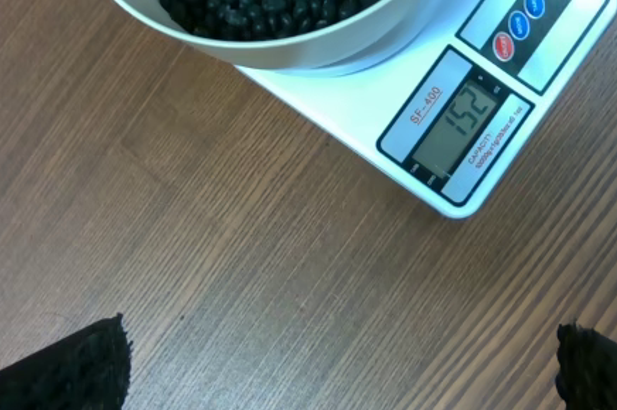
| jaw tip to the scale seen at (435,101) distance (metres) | 0.169 |
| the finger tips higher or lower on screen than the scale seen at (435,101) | lower |
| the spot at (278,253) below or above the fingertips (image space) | above |
